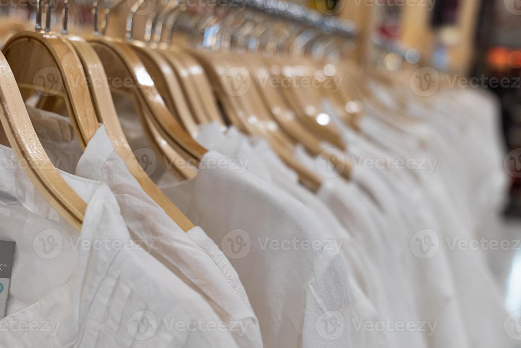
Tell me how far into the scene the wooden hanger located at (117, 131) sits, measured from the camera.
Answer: 531mm.
